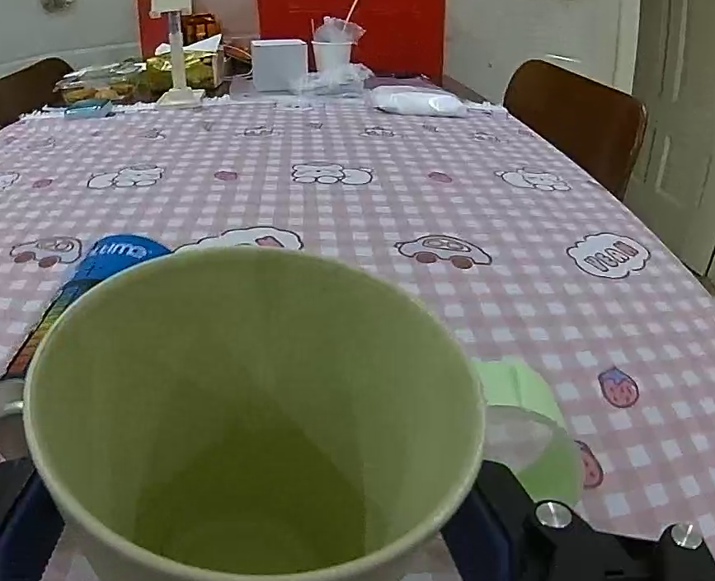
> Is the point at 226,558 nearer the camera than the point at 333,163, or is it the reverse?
The point at 226,558
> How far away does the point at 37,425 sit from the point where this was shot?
Roughly 6.5 cm
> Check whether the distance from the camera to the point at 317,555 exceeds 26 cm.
No
